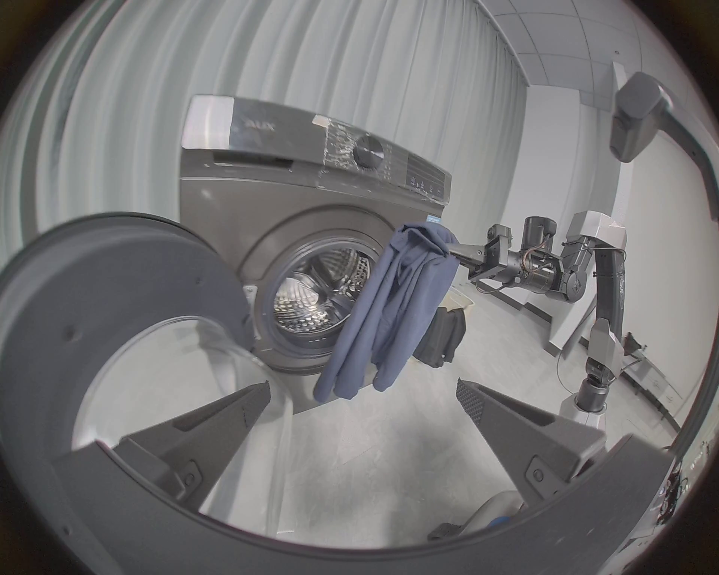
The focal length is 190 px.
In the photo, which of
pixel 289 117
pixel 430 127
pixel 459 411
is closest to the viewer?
pixel 289 117

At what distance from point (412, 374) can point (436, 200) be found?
2.607ft

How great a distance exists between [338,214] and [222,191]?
0.20 metres

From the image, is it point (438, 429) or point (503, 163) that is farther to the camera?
point (503, 163)

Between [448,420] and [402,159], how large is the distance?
938mm

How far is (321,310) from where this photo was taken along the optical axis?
2.322 ft

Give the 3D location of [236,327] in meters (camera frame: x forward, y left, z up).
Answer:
(0.257, 0.182, -0.061)

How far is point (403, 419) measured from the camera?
66.9 centimetres

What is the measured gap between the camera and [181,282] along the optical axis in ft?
0.44

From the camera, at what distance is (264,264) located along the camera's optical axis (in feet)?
1.08

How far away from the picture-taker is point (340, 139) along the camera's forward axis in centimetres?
27.9

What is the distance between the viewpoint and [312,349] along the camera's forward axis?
0.49 meters

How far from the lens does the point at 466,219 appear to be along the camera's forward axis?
1.60m

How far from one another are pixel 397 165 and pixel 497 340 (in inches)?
61.24

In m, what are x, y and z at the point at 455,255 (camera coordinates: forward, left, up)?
(0.280, -0.149, 0.049)

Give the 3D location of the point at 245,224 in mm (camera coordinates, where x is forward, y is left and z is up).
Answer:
(274, 178, 98)

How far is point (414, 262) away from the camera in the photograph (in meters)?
0.28

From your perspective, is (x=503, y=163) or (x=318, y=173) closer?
(x=318, y=173)

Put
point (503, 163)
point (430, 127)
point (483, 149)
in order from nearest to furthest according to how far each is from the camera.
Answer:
point (430, 127), point (483, 149), point (503, 163)

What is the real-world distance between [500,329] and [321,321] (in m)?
1.64

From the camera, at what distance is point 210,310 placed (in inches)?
7.35

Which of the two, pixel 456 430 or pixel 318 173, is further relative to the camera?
pixel 456 430
